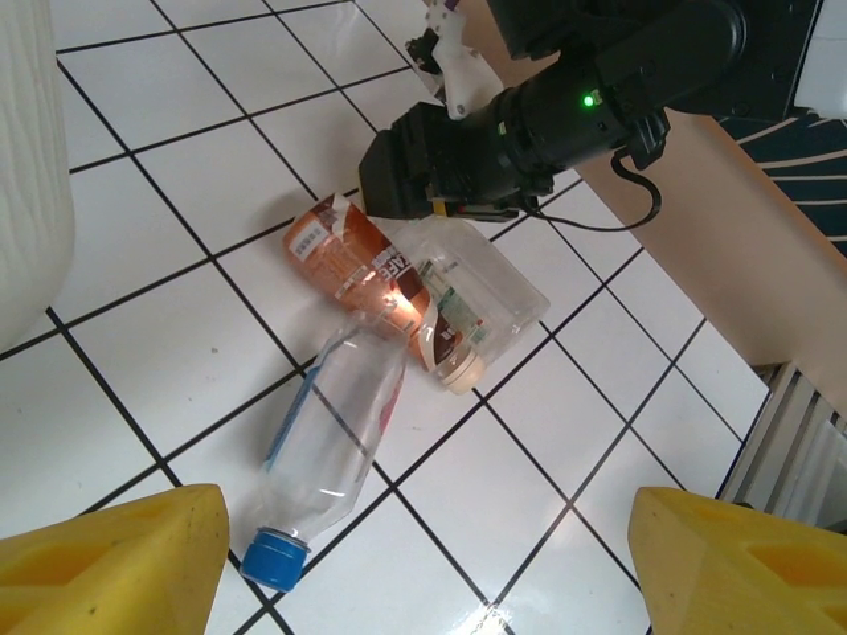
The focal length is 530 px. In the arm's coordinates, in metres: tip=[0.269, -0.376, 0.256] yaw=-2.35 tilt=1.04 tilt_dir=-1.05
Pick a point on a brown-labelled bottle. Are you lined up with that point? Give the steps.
Brown-labelled bottle: pixel (359, 265)
Spot straight below the gripper: (251, 579)
Offset right in the picture: about 0.036 m
Offset up in the picture: about 0.184 m
Picture right, in the arm's axes = (cos(yaw), sin(yaw)) = (cos(-2.35), sin(-2.35)) = (-0.703, -0.711)
Picture up, in the arm's axes = (-sin(yaw), cos(yaw)) = (0.711, -0.703)
Move = offset right * picture right + offset up * picture up = 0.036 * (-0.703, -0.711) + 0.184 * (0.711, -0.703) = (0.106, -0.155) m
Target = tip + move = (0.269, -0.376) + (0.106, -0.155) = (0.375, -0.531) m
Distance to move = sqrt(0.106^2 + (-0.155)^2) = 0.188 m
Lined up (within 0.02 m)? 0.188 >= 0.02, so no
